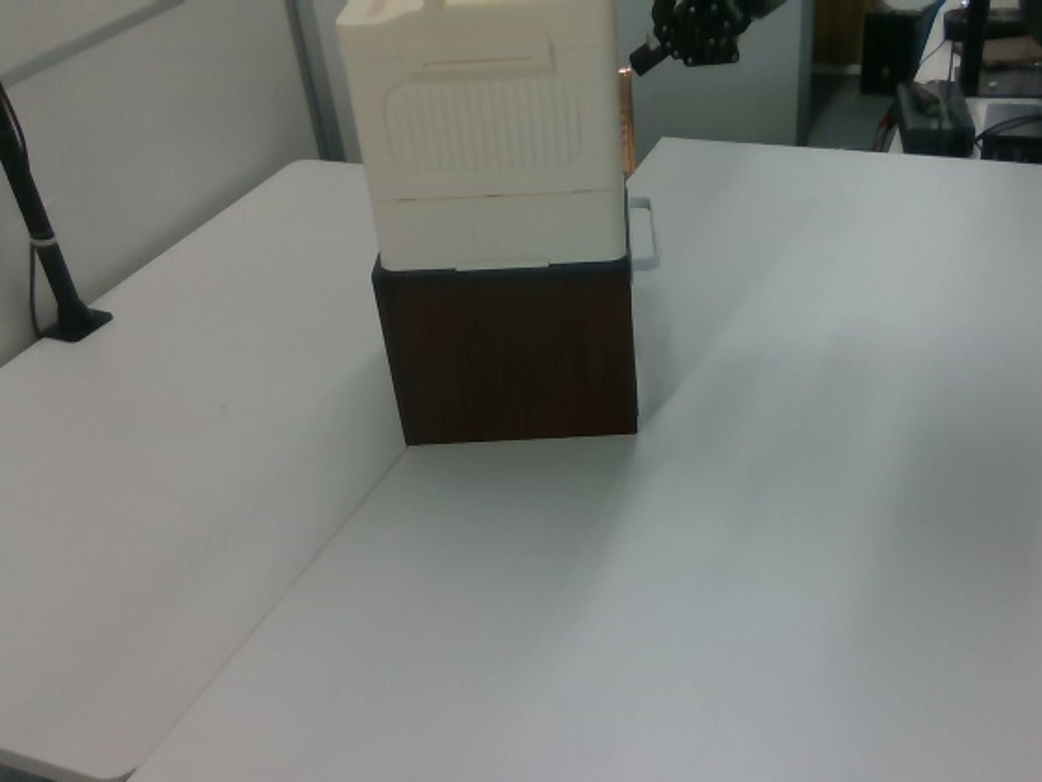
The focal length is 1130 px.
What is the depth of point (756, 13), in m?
1.112
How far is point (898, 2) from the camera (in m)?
1.032
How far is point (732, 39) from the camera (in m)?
1.169
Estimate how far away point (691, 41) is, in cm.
114.7
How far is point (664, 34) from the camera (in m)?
1.145
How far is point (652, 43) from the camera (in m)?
1.153
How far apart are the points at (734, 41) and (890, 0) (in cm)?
18.5
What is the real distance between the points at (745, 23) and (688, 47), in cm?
6.2
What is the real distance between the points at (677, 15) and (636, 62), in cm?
6.1
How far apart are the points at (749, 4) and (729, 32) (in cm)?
5.5
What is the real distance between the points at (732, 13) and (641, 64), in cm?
10.3
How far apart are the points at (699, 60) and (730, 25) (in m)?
0.052
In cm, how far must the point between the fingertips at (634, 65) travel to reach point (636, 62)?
1.3
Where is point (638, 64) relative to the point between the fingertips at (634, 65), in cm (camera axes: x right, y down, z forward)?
0.3, 0.2, -1.2
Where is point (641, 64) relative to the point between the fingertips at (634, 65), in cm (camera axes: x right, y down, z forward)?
0.7, 0.3, -1.4
